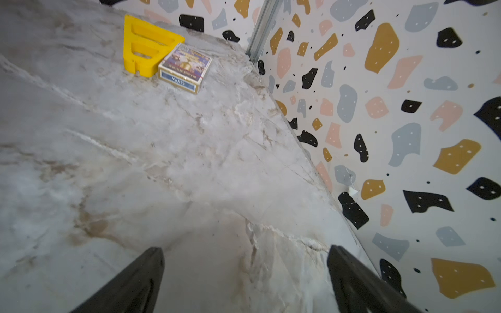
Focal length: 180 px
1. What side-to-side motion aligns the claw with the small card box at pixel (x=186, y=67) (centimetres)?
9.6 centimetres left.
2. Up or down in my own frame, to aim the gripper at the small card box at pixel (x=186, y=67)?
Up.
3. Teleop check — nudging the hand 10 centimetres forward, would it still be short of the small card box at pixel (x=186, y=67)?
Yes.
